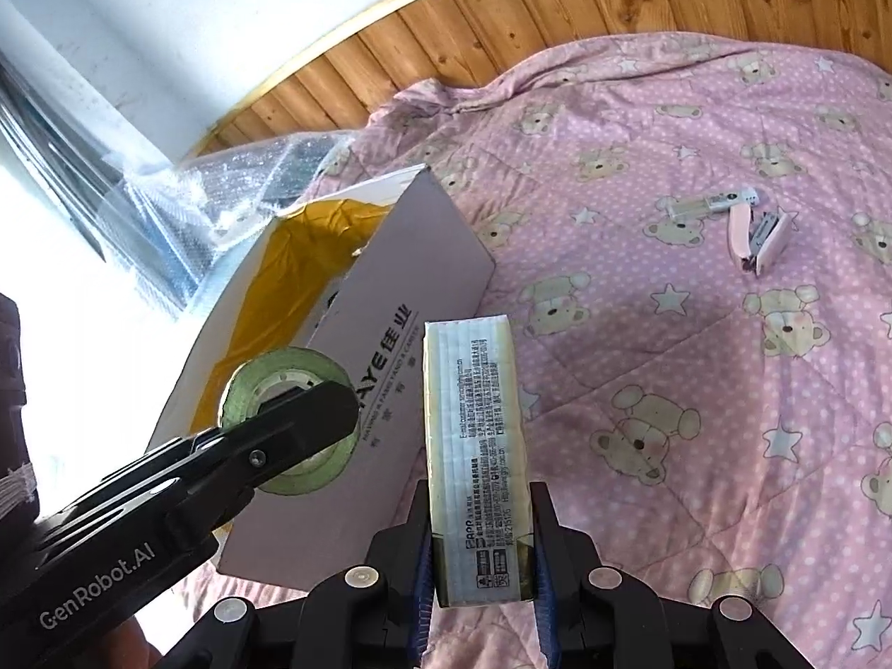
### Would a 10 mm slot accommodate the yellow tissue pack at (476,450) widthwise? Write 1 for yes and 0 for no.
0

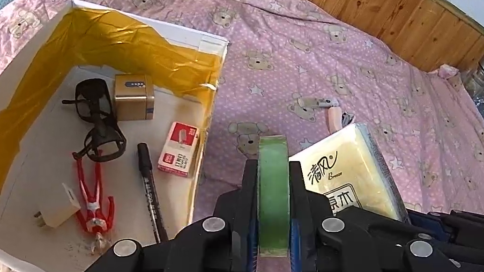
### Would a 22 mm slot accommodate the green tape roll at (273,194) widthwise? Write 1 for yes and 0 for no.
1

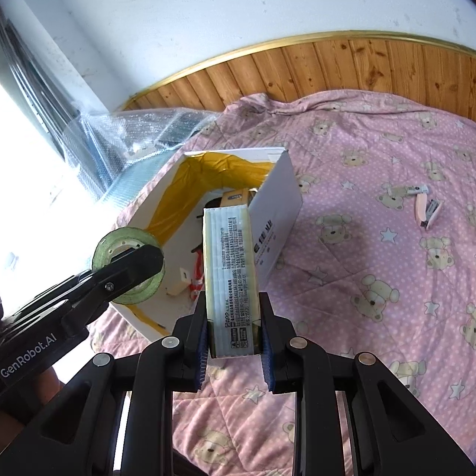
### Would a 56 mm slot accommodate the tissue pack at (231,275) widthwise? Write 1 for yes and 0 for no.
1

